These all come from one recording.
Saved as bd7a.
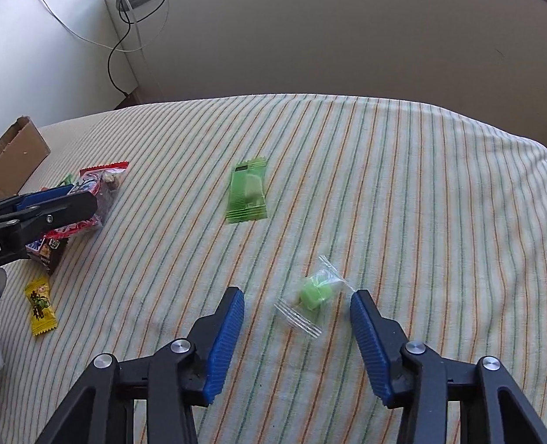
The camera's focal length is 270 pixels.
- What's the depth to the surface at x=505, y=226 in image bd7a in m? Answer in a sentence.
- I'd say 0.122 m.
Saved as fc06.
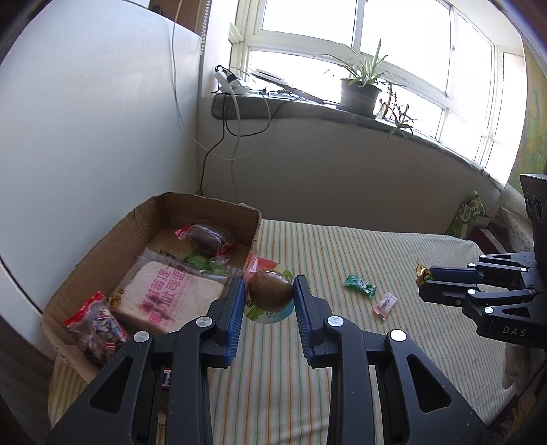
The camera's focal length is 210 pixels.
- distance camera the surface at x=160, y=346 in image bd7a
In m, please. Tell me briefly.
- 0.121 m.
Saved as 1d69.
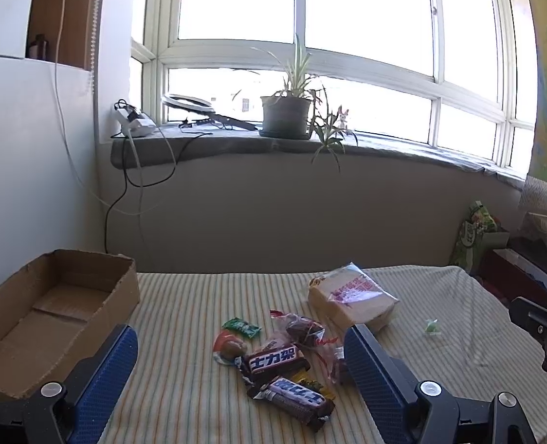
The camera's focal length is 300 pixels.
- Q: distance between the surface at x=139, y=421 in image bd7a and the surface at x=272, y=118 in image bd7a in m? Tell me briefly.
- Just about 0.227 m.
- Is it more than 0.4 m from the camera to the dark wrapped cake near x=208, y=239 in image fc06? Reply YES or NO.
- NO
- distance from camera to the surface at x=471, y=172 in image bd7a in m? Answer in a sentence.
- The surface at x=471, y=172 in image bd7a sits about 0.148 m away.
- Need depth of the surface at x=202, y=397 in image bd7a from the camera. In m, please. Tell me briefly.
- Approximately 0.062 m.
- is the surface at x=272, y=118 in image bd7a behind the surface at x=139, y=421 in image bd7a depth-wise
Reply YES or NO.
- YES
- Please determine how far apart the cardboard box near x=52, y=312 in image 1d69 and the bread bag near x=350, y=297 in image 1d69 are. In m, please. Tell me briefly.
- 0.412 m
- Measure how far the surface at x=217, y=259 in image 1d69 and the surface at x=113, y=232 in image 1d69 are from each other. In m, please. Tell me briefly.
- 0.299 m or so.
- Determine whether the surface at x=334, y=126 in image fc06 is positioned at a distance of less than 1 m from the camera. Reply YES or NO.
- YES
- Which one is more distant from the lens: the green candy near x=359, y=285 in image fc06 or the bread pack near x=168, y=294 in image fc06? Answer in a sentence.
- I'd go with the green candy.
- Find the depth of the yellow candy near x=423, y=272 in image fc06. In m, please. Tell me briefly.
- Somewhere near 0.143 m.
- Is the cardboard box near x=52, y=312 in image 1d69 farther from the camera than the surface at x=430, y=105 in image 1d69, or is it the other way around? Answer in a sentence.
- The surface at x=430, y=105 in image 1d69 is the more distant one.
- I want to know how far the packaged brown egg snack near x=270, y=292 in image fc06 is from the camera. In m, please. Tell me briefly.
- Around 0.112 m.
